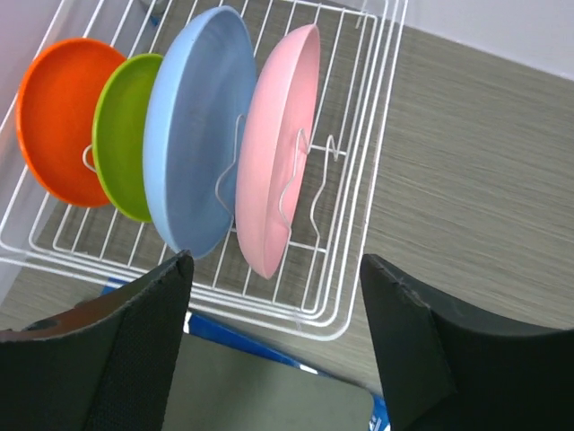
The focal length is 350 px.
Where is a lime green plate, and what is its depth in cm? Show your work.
Position in the image: (121, 136)
Endpoints: (119, 211), (130, 57)
Span in pixels = sqrt((130 - 119)^2 + (211 - 57)^2) = 154 px
True span ≈ 12.4 cm
Distance = focal length * true span / span in pixels = 350 * 12.4 / 154 = 28.2 cm
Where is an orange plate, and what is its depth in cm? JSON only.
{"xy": [58, 118], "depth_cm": 29.6}
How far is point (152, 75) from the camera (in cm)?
30.8
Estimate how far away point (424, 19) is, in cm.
43.7
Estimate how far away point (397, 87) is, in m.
0.43
